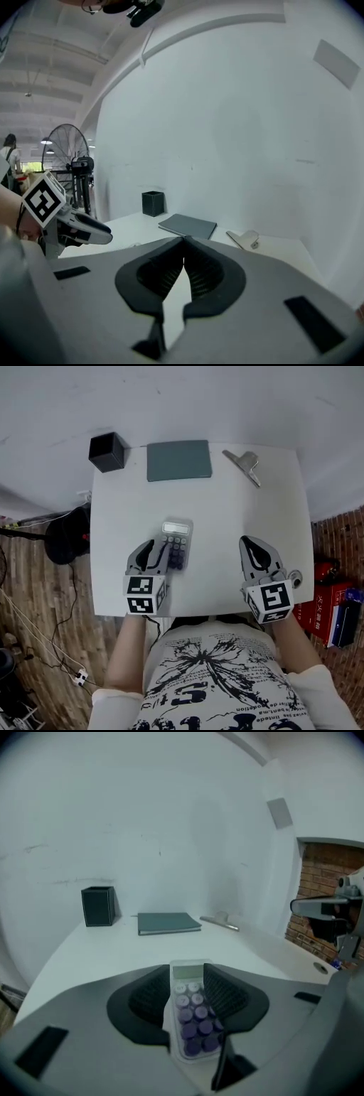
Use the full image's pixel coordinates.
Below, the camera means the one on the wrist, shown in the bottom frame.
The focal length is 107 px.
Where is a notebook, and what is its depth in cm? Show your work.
Location: (167, 923)
Edges: (138, 924), (196, 921)
Size in pixels = sqrt((196 - 138)^2 + (924 - 921)^2) = 58 px
Physical size: about 22.1 cm
Depth = focal length * physical size / size in pixels = 107 * 22.1 / 58 = 40.8 cm
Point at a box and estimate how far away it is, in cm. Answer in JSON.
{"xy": [98, 906], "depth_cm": 28.6}
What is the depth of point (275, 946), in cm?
36.0
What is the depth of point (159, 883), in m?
0.430
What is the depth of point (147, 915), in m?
0.417
